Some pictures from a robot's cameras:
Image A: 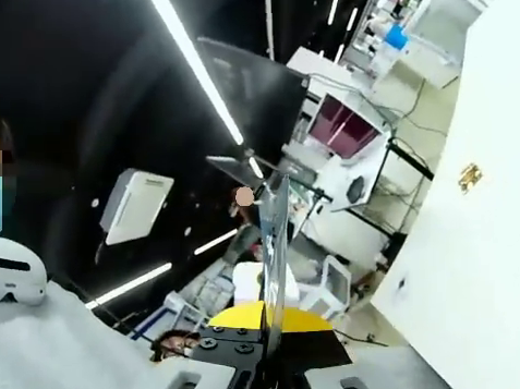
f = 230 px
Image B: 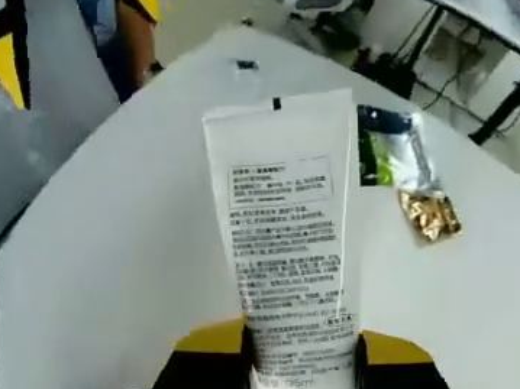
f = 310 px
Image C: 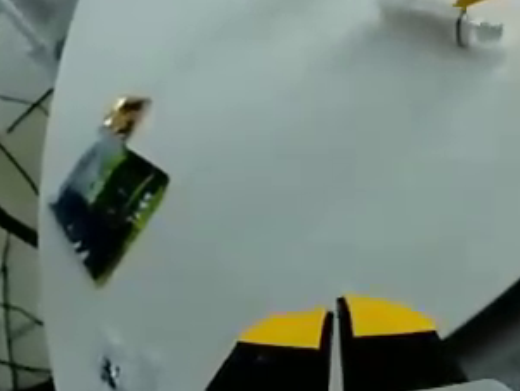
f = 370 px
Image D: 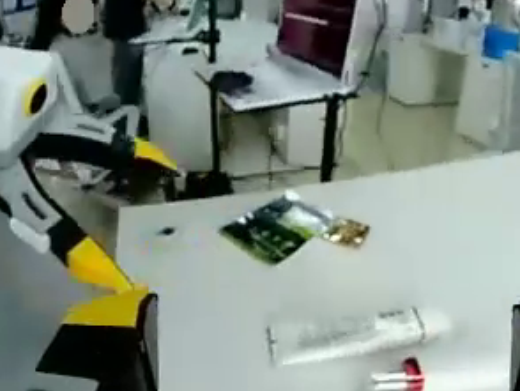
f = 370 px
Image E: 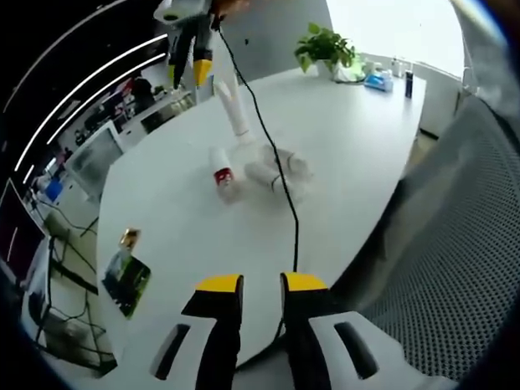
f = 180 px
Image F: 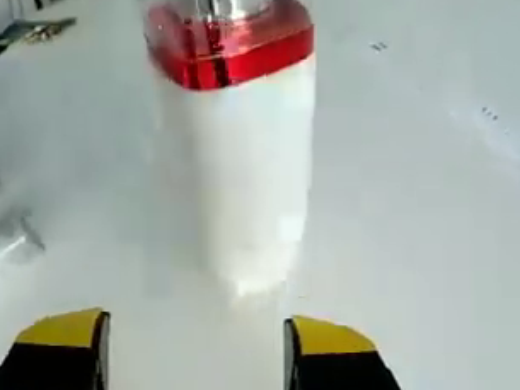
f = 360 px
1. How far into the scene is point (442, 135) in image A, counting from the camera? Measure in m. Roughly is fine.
1.7
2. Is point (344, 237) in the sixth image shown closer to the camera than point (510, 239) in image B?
Yes.
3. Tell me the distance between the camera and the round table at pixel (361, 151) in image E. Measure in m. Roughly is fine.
0.3
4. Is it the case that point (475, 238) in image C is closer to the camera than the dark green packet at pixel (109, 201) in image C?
Yes.
